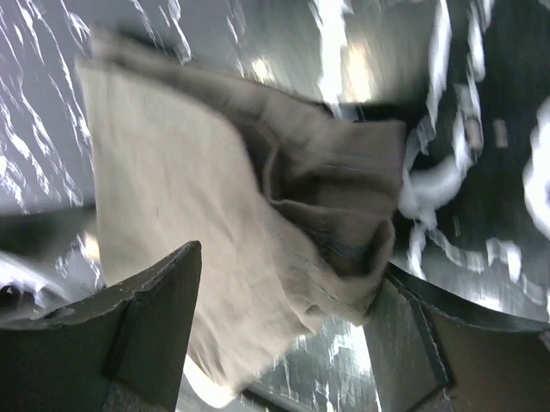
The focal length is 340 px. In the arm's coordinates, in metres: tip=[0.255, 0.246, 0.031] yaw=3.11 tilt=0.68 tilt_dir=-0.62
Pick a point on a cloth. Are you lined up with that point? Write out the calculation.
Cloth: at (224, 162)
Where the gripper would land if lowered vertically: (298, 231)
Offset right in the image ≈ -0.035 m
Offset up in the image ≈ 0.031 m
Image right, in the arm's axes = (cos(yaw), sin(yaw)) = (cos(3.11), sin(3.11)) = (-1.000, 0.032)
Image up, in the arm's axes = (-sin(yaw), cos(yaw)) = (-0.032, -1.000)
Move = offset right × image right + offset up × image up = -0.035 × (-1.000, 0.032) + 0.031 × (-0.032, -1.000) = (0.034, -0.032) m
Goal = tip + move = (0.255, 0.246) + (0.034, -0.032) = (0.289, 0.214) m
Length of the move = √(0.034² + (-0.032)²) = 0.047 m
Lined up (within 0.02 m)? 0.047 ≥ 0.02, so no
